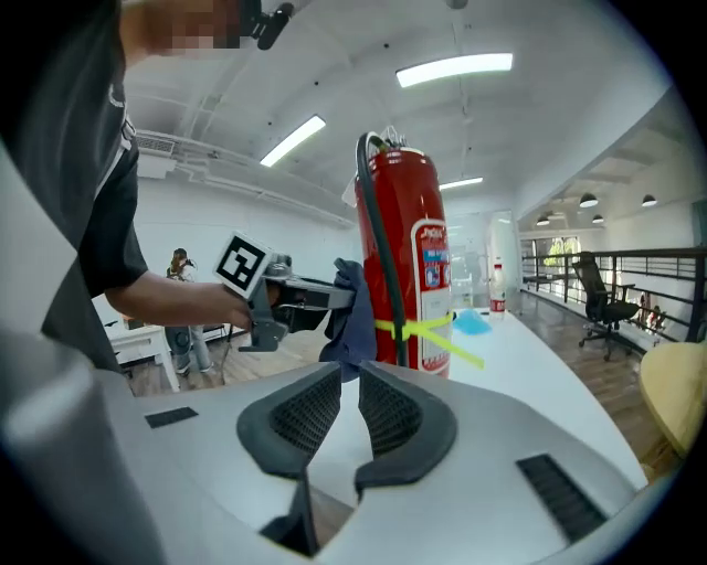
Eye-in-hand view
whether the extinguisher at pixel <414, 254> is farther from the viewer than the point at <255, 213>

no

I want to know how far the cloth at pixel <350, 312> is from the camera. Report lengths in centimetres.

22.7 cm

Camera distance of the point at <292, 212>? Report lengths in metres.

4.044 m

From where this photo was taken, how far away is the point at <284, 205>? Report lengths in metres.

3.789 m

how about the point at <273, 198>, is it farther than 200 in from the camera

no

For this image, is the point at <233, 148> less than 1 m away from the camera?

no

